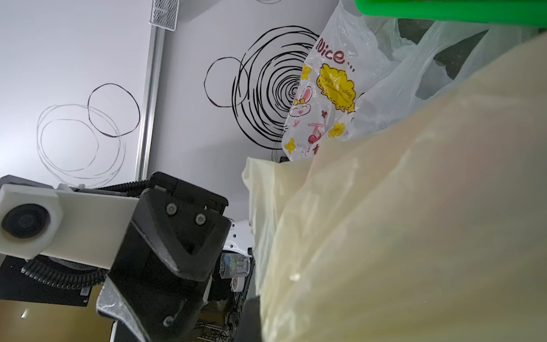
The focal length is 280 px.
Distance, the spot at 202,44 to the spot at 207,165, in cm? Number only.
29.6

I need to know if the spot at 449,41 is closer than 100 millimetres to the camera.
No.

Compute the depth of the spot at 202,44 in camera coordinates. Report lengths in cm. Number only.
64.0

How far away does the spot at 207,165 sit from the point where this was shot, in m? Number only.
0.761

